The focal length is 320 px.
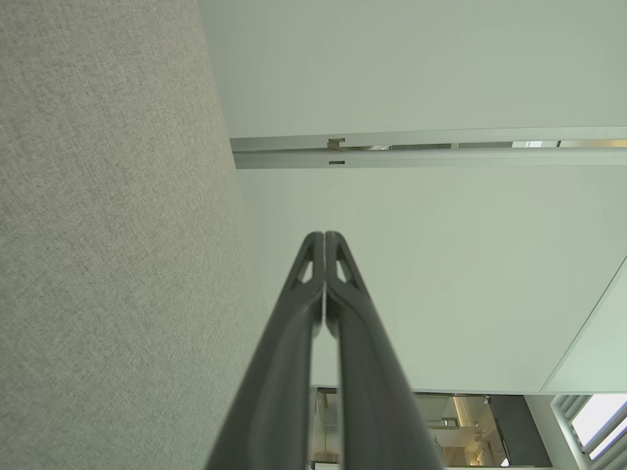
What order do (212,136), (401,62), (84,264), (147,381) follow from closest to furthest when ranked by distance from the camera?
(84,264) → (147,381) → (212,136) → (401,62)

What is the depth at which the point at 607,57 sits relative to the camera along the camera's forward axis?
1.759 ft

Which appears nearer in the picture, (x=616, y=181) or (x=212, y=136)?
(x=212, y=136)

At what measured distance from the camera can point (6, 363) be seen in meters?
0.133

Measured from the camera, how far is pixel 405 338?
3.274 ft

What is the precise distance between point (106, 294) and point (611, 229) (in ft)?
3.242

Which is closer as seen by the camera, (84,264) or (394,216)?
(84,264)

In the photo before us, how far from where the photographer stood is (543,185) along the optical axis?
0.677 m

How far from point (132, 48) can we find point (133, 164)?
3.05 inches

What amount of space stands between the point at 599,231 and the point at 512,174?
287mm

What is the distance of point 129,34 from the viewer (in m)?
0.200

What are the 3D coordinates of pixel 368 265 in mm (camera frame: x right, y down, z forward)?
(148, 78, 841)

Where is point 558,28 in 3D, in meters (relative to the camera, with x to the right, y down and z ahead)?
(0.425, -0.358, 0.516)

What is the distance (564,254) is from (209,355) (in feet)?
2.834

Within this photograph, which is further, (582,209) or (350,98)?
(582,209)

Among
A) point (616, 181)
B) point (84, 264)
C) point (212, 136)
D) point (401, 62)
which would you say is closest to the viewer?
point (84, 264)

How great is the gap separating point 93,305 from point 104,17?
16.8cm

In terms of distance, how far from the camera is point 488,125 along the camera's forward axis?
2.032 feet

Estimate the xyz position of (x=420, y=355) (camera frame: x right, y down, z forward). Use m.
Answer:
(0.350, 0.389, 1.036)

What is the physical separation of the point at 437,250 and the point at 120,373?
2.420ft

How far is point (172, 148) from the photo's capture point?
25.2 centimetres

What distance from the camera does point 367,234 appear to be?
2.575 feet

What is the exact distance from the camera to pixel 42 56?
0.142 meters
